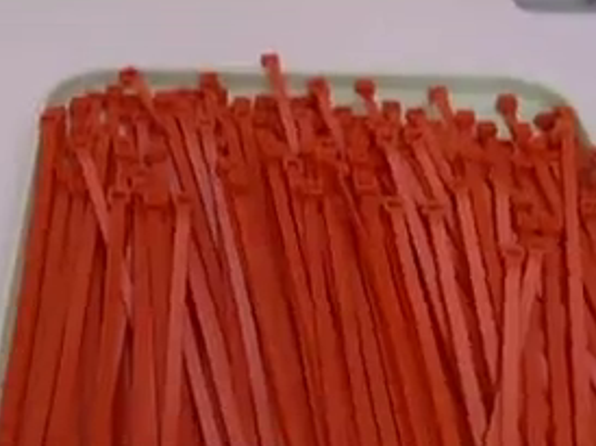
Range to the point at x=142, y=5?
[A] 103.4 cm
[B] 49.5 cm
B
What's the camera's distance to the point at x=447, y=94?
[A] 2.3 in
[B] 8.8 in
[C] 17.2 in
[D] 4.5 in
C
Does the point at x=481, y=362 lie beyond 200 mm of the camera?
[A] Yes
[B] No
A
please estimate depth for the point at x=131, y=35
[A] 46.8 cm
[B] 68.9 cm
A
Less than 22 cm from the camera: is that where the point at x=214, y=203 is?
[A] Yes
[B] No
B
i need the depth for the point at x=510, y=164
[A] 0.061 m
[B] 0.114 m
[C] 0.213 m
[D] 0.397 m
D
